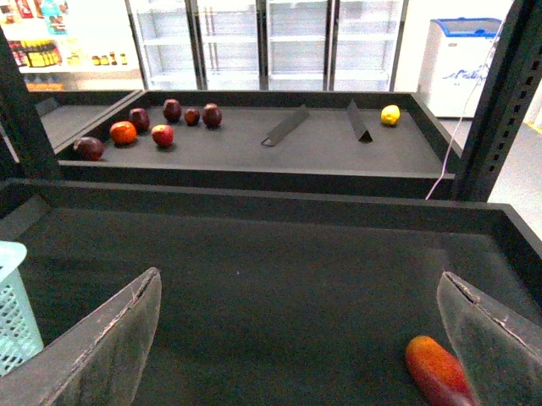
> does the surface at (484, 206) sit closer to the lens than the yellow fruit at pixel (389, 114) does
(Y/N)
Y
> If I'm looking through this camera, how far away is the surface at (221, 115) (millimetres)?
In camera coordinates, the surface at (221, 115) has a depth of 1246 millimetres.
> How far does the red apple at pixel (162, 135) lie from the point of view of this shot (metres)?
The camera sees the red apple at pixel (162, 135) at a depth of 1.080 metres.
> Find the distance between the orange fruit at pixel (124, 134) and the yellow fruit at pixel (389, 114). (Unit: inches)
The vector from the orange fruit at pixel (124, 134) to the yellow fruit at pixel (389, 114) has a length of 36.3 inches.
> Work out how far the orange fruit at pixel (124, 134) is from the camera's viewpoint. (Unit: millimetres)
The depth of the orange fruit at pixel (124, 134) is 1111 millimetres.
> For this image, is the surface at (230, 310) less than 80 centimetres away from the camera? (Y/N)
Y
